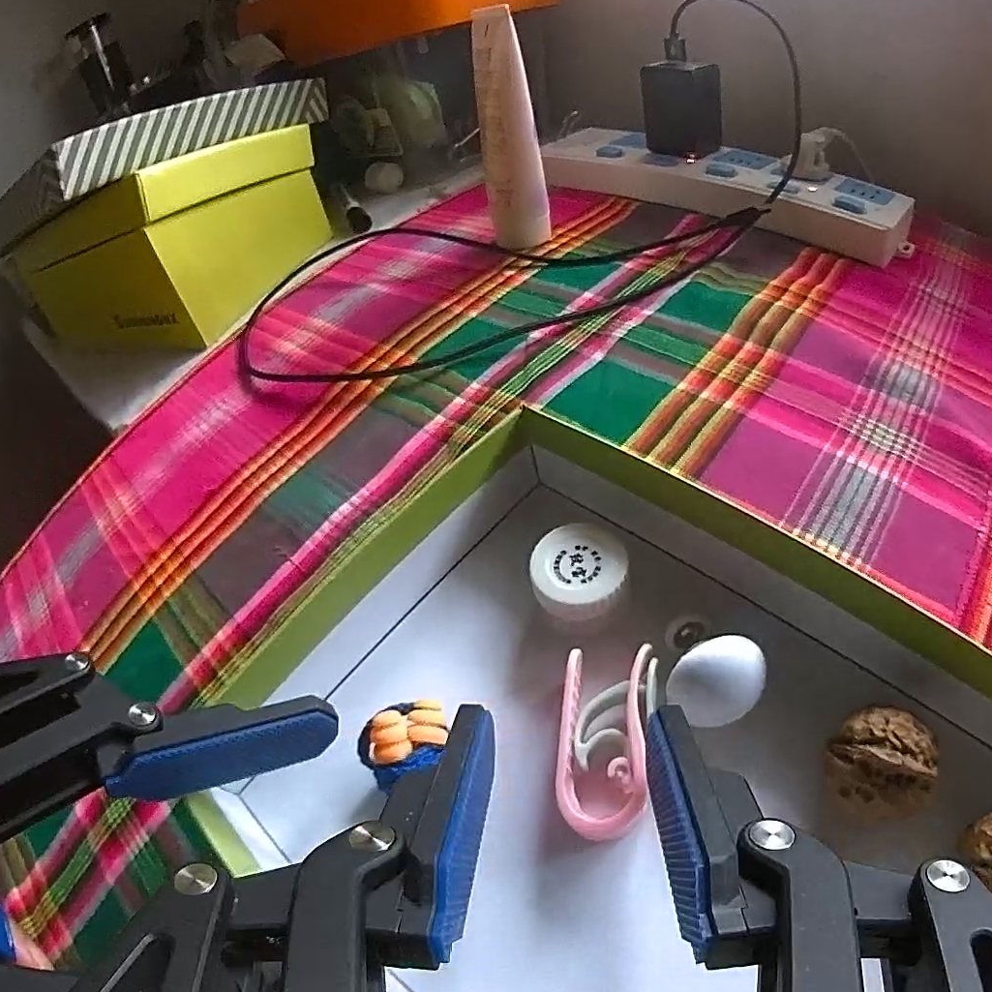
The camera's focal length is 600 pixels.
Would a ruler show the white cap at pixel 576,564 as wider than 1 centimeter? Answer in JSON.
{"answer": true}
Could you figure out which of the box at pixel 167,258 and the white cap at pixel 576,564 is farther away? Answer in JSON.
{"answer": "box"}
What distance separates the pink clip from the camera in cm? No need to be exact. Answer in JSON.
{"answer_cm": 14}
